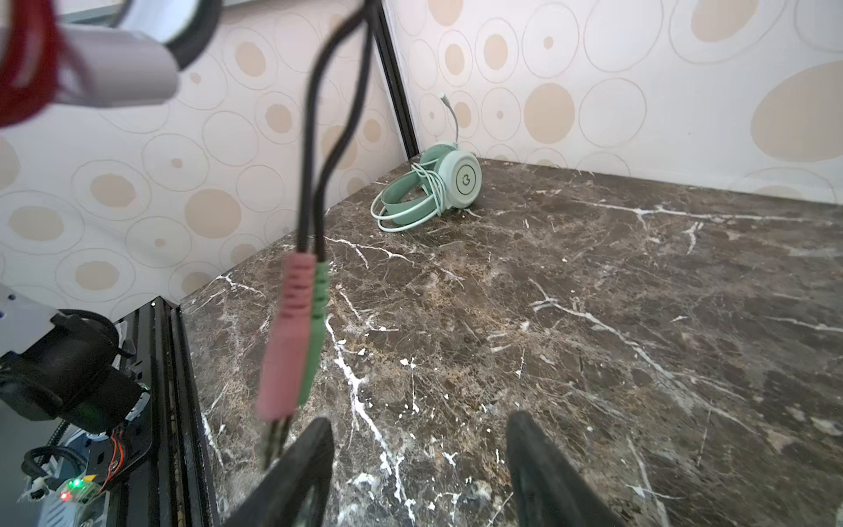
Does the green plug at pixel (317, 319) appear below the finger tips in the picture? No.
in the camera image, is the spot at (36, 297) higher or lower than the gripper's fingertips The spot at (36, 297) is higher in the camera image.
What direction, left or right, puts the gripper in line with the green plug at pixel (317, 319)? From what I can see, left.
